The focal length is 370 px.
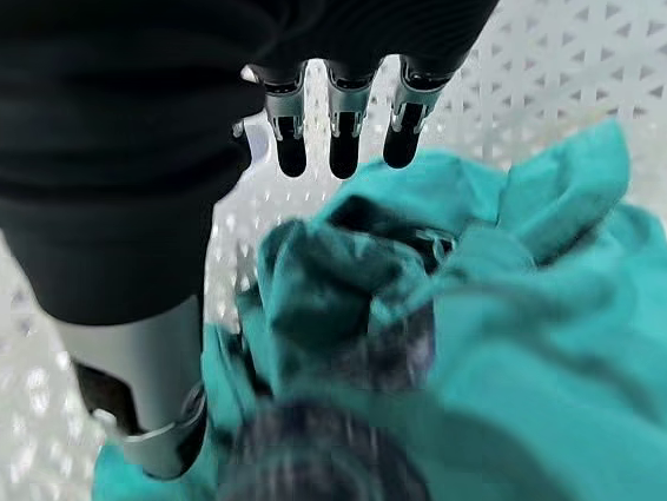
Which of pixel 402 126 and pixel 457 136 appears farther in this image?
pixel 457 136

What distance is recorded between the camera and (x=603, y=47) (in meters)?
0.181

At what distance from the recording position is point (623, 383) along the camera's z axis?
0.107 m

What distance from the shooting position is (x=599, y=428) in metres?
0.092

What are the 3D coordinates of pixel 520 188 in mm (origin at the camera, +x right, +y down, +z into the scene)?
(96, -32, 200)

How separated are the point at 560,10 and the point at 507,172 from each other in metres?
0.084

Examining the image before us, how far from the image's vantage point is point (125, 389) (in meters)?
0.066

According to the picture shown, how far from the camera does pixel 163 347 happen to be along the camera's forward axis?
6.6cm

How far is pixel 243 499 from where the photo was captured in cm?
7.7

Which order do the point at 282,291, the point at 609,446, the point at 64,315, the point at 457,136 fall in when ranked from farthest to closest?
the point at 457,136, the point at 282,291, the point at 609,446, the point at 64,315

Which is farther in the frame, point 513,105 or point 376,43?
point 513,105

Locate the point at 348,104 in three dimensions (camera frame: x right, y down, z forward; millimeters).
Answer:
(5, -55, 143)

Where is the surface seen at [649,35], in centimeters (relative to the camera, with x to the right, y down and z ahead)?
(13.8, -9.4, 17.0)

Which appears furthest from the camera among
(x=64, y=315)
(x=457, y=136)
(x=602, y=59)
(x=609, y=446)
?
(x=457, y=136)

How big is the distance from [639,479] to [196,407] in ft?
0.323

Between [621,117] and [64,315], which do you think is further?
[621,117]

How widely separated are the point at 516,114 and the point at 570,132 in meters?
0.029

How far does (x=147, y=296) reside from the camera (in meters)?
0.059

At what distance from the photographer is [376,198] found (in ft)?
0.630

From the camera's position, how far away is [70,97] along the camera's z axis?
4.0 cm

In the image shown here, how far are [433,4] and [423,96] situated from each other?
0.066 meters

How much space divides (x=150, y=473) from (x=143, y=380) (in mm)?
33

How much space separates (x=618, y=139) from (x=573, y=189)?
1.42 inches
